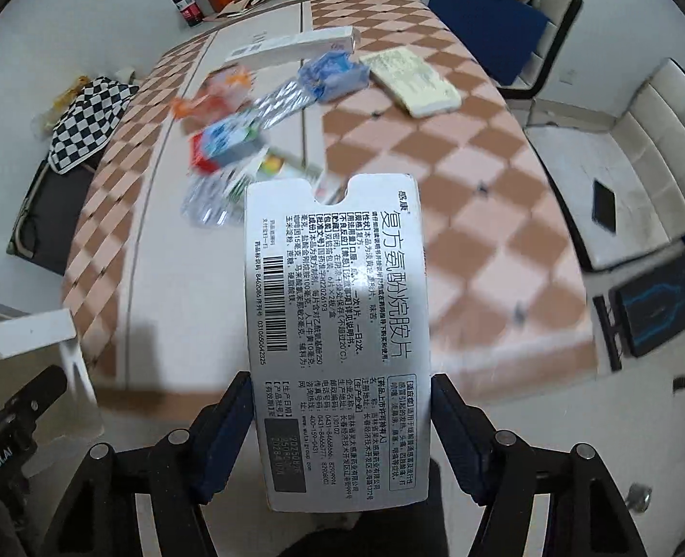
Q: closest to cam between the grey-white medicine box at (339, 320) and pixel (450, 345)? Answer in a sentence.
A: Between pixel (450, 345) and the grey-white medicine box at (339, 320), the nearer to the camera turns out to be the grey-white medicine box at (339, 320).
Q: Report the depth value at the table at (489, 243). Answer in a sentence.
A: Looking through the camera, the table at (489, 243) is about 8.7 inches away.
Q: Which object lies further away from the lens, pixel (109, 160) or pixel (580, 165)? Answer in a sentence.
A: For pixel (109, 160) versus pixel (580, 165), the deeper object is pixel (580, 165).
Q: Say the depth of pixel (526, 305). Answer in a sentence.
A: Seen from the camera, pixel (526, 305) lies at a depth of 7.9 inches.
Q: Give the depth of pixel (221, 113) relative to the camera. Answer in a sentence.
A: The camera sees pixel (221, 113) at a depth of 12.6 inches.
